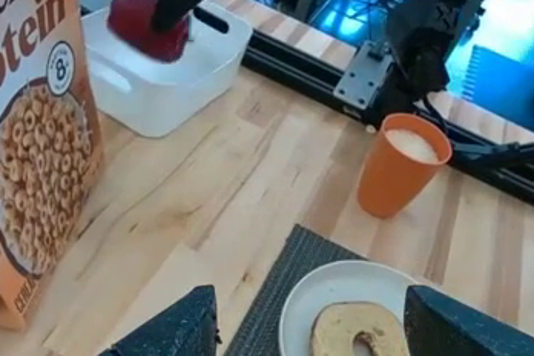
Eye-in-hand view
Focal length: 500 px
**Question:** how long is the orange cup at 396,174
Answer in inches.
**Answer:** About 4.6 inches.

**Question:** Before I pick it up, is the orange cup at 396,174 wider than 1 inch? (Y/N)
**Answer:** Y.

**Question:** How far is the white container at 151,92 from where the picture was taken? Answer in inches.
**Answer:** About 20.3 inches.

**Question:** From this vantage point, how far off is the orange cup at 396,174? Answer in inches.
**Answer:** About 20.5 inches.

